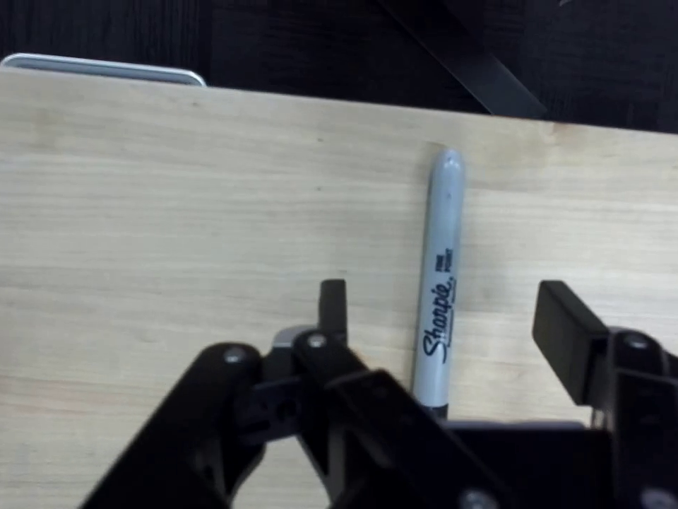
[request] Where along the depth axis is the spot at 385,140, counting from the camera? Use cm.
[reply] 17.2 cm.
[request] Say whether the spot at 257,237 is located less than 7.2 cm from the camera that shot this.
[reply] No.
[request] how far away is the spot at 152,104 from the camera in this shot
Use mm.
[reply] 164 mm.
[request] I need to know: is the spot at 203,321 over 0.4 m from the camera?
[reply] No.
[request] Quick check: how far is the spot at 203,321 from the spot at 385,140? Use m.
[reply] 0.086 m.
